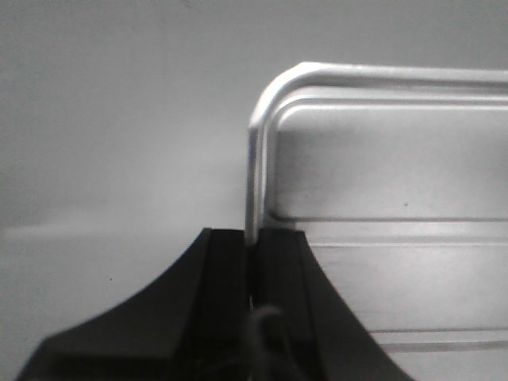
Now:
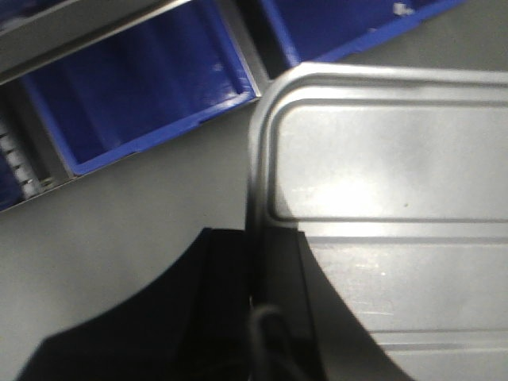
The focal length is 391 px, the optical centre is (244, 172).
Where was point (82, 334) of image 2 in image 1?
on the gripper
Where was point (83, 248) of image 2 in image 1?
[83, 247]
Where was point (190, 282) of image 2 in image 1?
[188, 282]
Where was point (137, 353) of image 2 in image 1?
on the gripper
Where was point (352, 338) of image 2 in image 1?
on the gripper
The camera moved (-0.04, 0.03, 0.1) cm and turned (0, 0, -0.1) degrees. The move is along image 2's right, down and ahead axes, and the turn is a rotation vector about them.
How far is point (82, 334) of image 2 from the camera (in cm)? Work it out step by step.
In image 1: it moves with the camera, so can't triangulate
Depth ≈ 6.0 cm
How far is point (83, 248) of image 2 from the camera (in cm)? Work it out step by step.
In image 1: (83, 247)
Lens distortion: small
Corrected for the turn = (83, 247) rotated by (0, 0, 0.1) degrees = (83, 247)
Parallax in y = 247 − 248 = -1 px, too small to triangulate
Depth ≈ 95.4 cm
